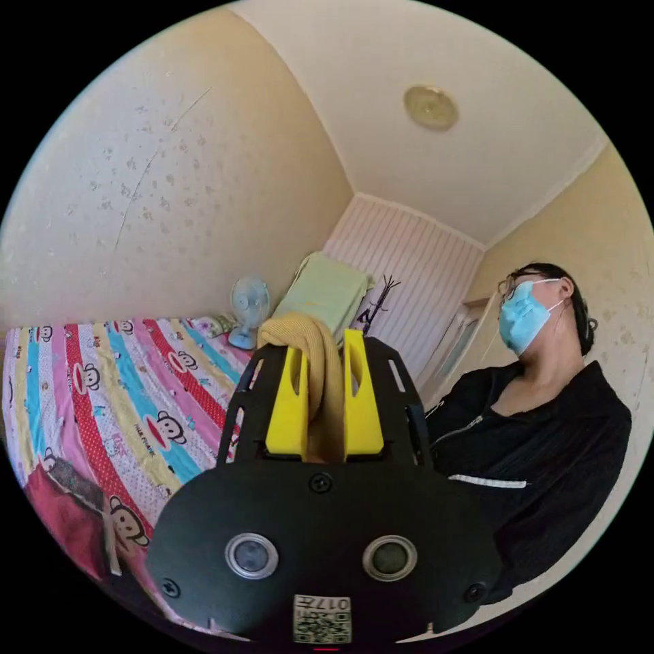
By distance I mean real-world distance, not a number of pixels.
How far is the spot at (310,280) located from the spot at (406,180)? 150 centimeters
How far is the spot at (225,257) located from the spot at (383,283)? 166 centimeters
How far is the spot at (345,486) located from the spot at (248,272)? 166 centimeters
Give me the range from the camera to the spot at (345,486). 4 centimeters
